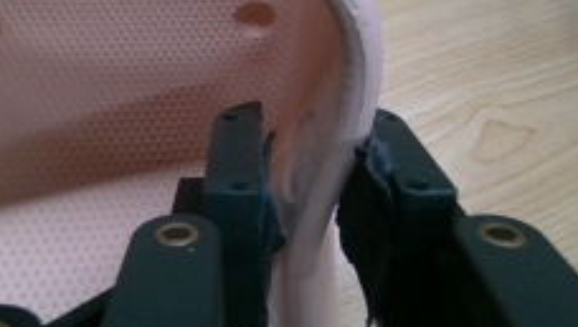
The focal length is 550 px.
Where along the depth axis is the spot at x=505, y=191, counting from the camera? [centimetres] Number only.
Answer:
15.3
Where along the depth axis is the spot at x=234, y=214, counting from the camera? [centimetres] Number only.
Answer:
7.7
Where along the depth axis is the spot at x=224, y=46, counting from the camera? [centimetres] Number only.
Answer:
13.3
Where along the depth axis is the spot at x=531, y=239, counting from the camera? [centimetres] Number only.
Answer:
7.4
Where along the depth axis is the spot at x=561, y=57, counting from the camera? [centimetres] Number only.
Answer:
17.2
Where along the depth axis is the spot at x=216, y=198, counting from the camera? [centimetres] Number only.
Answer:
7.7
